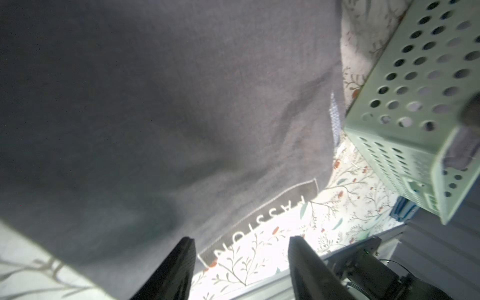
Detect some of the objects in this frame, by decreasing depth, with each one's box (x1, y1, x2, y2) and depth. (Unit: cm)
1. dark blue folded cloth: [390, 196, 419, 222], 36.2 cm
2. dark gray cloth: [0, 0, 343, 299], 8.9 cm

